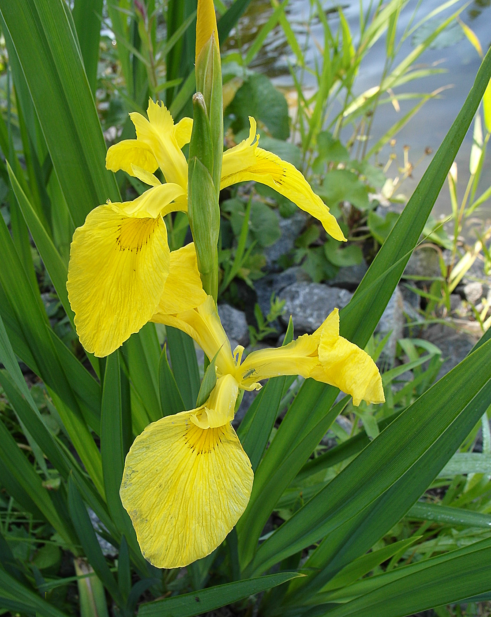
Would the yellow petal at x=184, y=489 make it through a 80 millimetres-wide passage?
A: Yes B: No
A
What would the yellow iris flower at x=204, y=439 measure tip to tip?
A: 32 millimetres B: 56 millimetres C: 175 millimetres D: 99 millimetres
D
